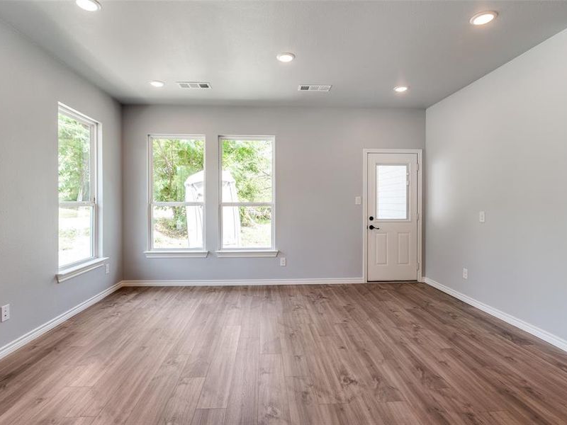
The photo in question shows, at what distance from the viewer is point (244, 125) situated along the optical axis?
4.28 metres

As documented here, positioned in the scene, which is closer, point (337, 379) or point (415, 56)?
point (337, 379)

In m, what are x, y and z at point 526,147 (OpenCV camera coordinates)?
(2.32, -0.62, 2.73)

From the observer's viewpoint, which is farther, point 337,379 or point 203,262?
point 203,262

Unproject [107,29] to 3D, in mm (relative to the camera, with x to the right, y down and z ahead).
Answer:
(-1449, -1506, 2352)

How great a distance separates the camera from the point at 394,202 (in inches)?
174

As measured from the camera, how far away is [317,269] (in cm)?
438

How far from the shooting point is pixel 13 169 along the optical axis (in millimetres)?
2371

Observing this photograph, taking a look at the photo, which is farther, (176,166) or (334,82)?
(176,166)

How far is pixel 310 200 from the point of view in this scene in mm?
4345

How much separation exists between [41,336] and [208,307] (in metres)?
1.54

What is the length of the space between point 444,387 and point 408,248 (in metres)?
2.76

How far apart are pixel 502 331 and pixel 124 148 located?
5095 mm

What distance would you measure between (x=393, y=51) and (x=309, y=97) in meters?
1.36

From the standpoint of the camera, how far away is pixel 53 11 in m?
2.15

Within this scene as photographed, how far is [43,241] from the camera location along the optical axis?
8.84 ft

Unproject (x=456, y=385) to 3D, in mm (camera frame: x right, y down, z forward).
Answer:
(1158, 1159, 1917)

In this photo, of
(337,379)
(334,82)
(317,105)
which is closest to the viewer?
(337,379)

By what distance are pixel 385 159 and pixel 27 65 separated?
14.1ft

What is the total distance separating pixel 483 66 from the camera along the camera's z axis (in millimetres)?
3027

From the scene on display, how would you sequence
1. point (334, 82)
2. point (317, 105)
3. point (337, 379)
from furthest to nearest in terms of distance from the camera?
point (317, 105), point (334, 82), point (337, 379)

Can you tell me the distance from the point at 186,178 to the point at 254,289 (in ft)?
6.32

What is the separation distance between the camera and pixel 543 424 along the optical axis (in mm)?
1575
